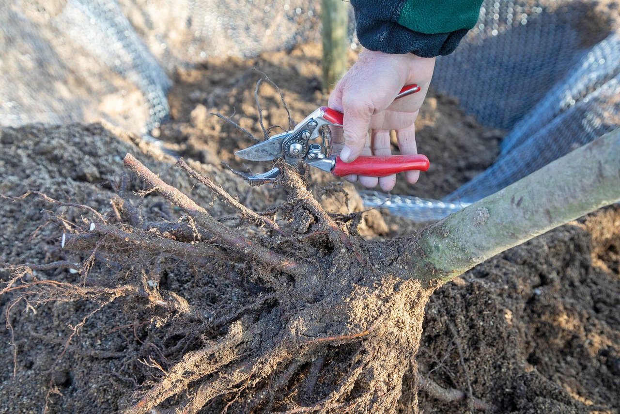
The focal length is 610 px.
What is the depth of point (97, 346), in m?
0.657
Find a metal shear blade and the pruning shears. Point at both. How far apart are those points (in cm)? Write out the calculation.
Metal shear blade: at (264, 149), depth ≈ 66.5 cm
Pruning shears: at (322, 153), depth ≈ 67.3 cm
Difference in the image plane ≈ 6.4 cm
Depth difference = 67.3 - 66.5 = 0.8 cm
Straight-line distance = √(difference in the image plane² + depth difference²) = √(6.4² + 0.8²) = 6.4 cm
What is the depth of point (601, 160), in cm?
45.5
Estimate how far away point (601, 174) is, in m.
0.456
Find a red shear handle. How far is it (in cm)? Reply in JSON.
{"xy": [339, 116], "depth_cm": 66.8}
